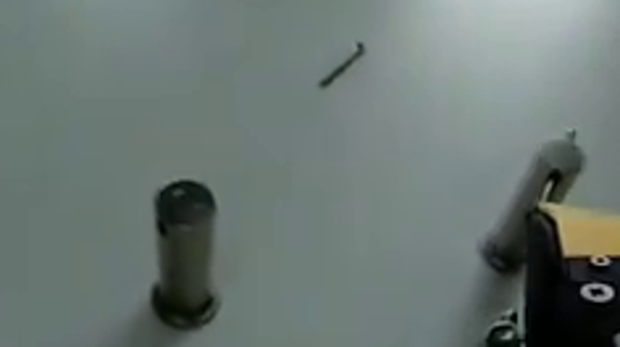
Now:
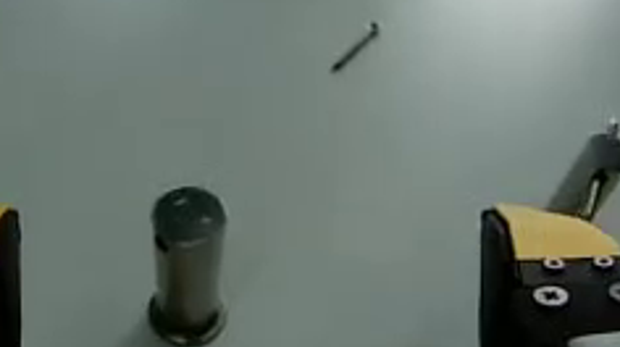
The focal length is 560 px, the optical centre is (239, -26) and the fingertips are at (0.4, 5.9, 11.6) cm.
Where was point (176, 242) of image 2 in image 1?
[175, 226]
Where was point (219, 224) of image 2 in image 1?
[211, 211]
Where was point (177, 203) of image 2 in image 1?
[175, 194]
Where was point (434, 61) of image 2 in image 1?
[422, 76]
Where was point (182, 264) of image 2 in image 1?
[181, 247]
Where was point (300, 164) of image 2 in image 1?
[289, 169]
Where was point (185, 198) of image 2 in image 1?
[181, 189]
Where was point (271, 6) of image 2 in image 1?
[265, 28]
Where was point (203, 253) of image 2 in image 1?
[198, 239]
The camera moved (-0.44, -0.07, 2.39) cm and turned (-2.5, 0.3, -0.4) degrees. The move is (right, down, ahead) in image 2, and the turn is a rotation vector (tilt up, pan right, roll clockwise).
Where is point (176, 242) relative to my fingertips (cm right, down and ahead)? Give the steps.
Match in image 1: (175, 226)
Lens distortion: large, but it has little effect on this depth
Without the rotation = (175, 226) rotated by (2.5, -0.3, 0.4) degrees = (172, 197)
Shift in y = 197 - 242 = -45 px
Pixels from centre = 197 - (-26) = 223 px
Depth = (focal length * move down - pixels from centre * move ahead) / shift = (560 * (-0.07) - 223 * 2.39) / (-45) = (-39.2 - 532.97) / (-45) = -572.17 / (-45) = 12.7 cm
Right of the camera ~ -1.6 cm
Down from the camera ~ 6.7 cm
Offset = (right, down, depth) - fingertips = (-1.6, 6.7, 12.7) - (0.4, 5.9, 11.6) = (-2.0, 0.8, 1.1) cm
Would closing now pinch that exact spot? maybe
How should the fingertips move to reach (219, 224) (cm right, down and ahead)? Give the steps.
Match in image 1: (211, 211)
Lens distortion: large, but it has little effect on this depth
Without the rotation = (211, 211) rotated by (2.5, -0.3, 0.4) degrees = (207, 183)
Shift in y = 183 - 224 = -41 px
Pixels from centre = 183 - (-26) = 209 px
Depth = (focal length * move down - pixels from centre * move ahead) / shift = (560 * (-0.07) - 209 * 2.39) / (-41) = (-39.2 - 499.51) / (-41) = -538.71 / (-41) = 13.1 cm
Right of the camera ~ -0.5 cm
Down from the camera ~ 6.3 cm
Offset = (right, down, depth) - fingertips = (-0.5, 6.3, 13.1) - (0.4, 5.9, 11.6) = (-0.9, 0.4, 1.5) cm
Would closing now pinch that exact spot? no
